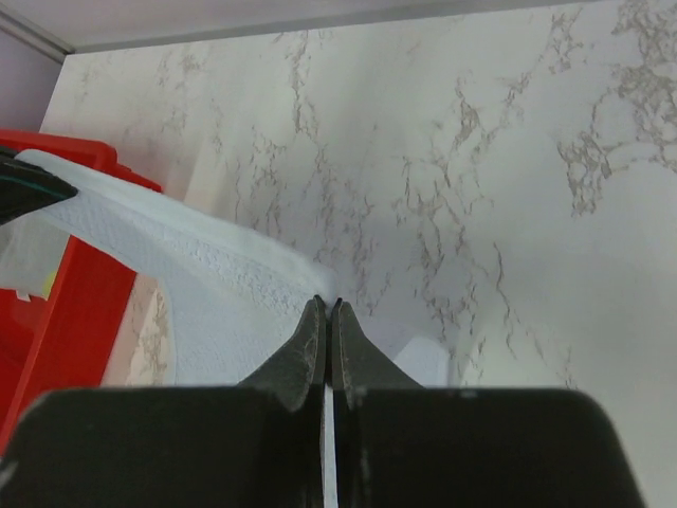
Going by depth from the camera, is pixel (x=559, y=238) the nearer one relative to pixel (x=333, y=188)? (Y/N)
Y.
How far back from the lens is pixel (x=74, y=53) (inches)?
Approximately 25.4 in.
Pixel (x=399, y=295) nearer to the lens than pixel (x=267, y=15)? (Y/N)
Y.
Need to know if pixel (x=177, y=16) is further from the camera than pixel (x=275, y=64). (Y/N)
Y.
